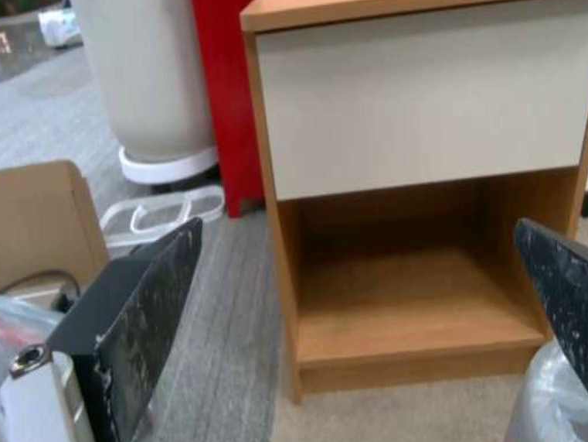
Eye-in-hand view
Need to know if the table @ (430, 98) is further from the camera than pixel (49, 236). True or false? False
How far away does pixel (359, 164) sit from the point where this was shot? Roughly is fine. ~44 cm
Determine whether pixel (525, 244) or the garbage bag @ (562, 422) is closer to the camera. Pixel (525, 244)
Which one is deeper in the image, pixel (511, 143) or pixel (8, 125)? Pixel (8, 125)
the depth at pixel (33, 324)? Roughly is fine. ~57 cm
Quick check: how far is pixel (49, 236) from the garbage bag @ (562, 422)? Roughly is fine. ~95 cm
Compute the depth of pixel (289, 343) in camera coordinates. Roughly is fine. ~55 cm
